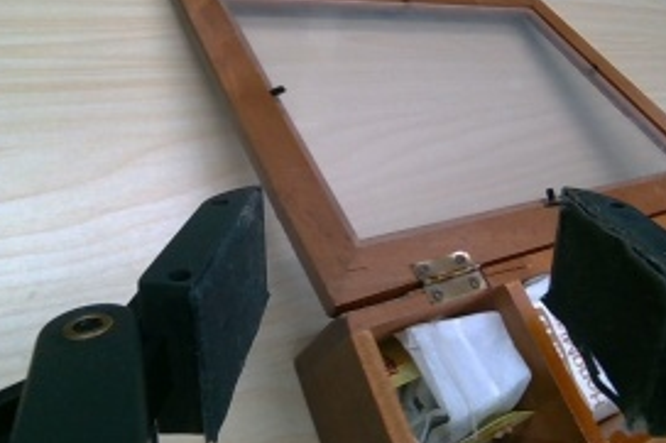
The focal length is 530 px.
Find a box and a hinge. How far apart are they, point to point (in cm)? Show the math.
Box: pixel (429, 106), depth: about 29.7 cm
Hinge: pixel (451, 280), depth: about 17.5 cm
Gap across the image: about 7.9 cm
Depth gap = 29.7 - 17.5 = 12.2 cm
Total distance = sqrt(gap across the image^2 + depth gap^2) = sqrt(7.9^2 + 12.2^2) = 14.5 cm
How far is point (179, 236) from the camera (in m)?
0.080
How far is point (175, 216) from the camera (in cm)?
20.3
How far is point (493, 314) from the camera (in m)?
0.184
